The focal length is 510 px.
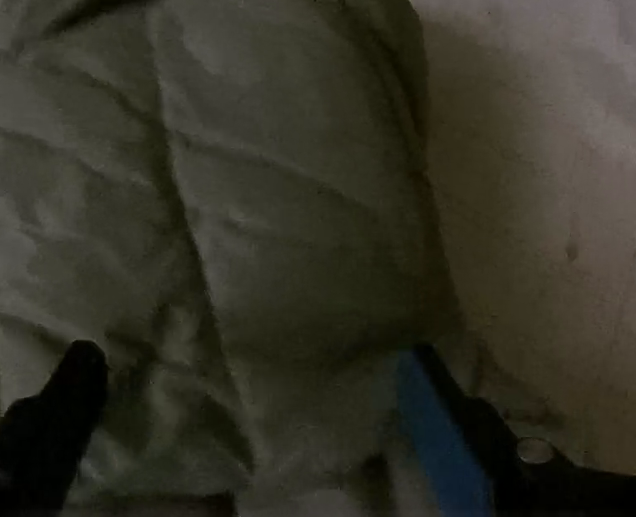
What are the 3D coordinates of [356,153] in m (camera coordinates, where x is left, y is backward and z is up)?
(-0.011, -0.141, 0.029)

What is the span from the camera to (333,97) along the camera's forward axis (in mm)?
143

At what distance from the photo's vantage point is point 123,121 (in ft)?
0.474

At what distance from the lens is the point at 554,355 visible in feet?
0.562

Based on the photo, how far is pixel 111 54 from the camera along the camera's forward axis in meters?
0.154

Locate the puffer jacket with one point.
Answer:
(88, 208)

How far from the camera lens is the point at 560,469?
0.246 ft

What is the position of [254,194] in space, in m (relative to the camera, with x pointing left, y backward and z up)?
(0.017, -0.137, 0.017)

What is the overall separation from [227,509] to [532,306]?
126mm

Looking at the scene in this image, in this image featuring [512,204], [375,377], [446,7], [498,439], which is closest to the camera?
[498,439]

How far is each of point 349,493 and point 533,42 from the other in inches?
9.30

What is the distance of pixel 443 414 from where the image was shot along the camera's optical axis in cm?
9.5

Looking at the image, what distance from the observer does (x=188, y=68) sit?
5.85 inches

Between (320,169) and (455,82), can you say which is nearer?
(320,169)

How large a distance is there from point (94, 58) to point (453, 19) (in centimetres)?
19.4

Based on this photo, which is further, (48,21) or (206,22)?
(48,21)

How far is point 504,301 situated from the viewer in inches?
7.16

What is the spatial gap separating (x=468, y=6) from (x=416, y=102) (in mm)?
133
